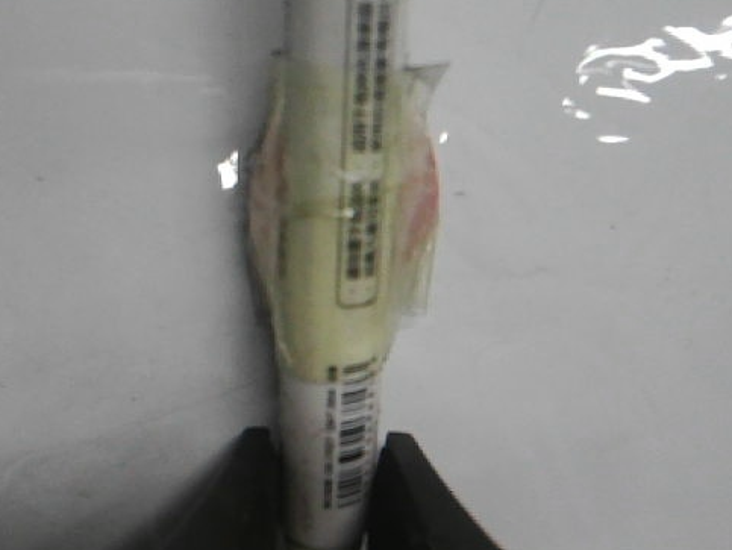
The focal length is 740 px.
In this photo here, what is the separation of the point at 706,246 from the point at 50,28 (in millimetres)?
112

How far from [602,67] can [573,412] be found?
0.196 ft

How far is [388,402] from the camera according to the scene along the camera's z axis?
0.126 metres

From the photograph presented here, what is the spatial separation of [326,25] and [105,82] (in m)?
0.033

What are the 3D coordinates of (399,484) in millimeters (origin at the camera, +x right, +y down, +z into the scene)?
(4, 27, 96)

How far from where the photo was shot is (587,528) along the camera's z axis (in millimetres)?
146

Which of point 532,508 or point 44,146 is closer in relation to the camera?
point 44,146

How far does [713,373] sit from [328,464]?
0.081 meters

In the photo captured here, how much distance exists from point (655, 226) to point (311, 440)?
7.1 cm

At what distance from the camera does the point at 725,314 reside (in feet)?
0.463

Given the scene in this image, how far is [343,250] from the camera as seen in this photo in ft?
0.312

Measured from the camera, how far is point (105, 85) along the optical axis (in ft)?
0.328

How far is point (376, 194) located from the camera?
0.309 ft

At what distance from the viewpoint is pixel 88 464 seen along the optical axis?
0.357ft

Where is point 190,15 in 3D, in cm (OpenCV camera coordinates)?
(-2.4, -3.5, 10.1)

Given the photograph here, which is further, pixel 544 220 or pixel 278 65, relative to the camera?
pixel 544 220

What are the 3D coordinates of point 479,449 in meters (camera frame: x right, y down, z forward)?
(0.020, 0.031, 0.133)

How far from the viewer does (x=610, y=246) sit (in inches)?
5.12

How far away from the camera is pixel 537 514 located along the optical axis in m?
0.141
